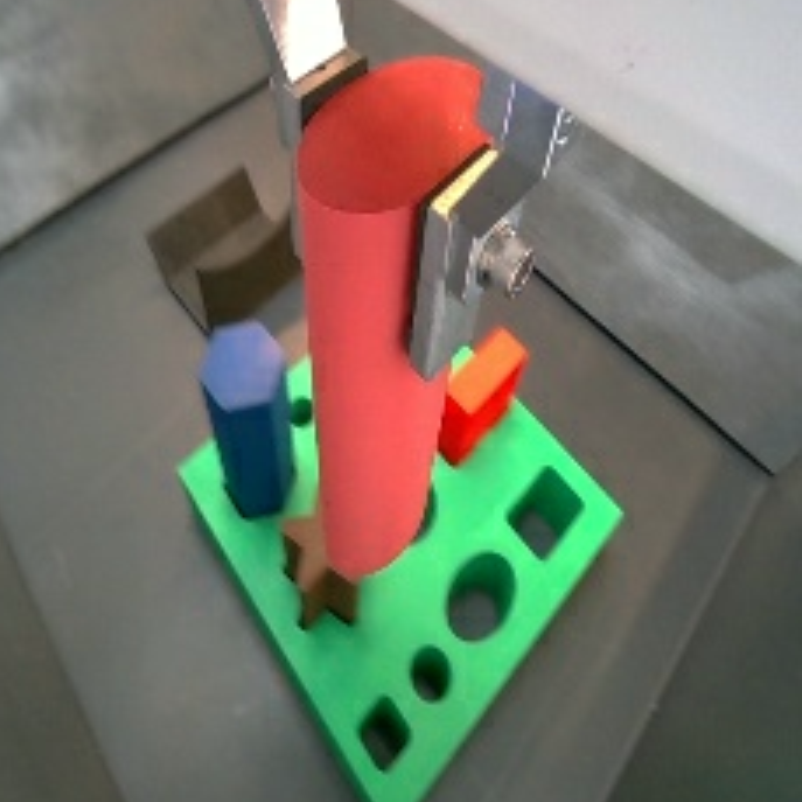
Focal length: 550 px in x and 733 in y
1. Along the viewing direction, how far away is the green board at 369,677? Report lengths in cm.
Maybe 34.0 centimeters.
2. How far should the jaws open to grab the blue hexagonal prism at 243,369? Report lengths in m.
0.046 meters wide.
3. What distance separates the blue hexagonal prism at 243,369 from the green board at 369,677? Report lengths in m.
0.162 meters or so.
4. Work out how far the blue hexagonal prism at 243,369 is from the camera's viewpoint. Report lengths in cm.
About 31.7 centimeters.
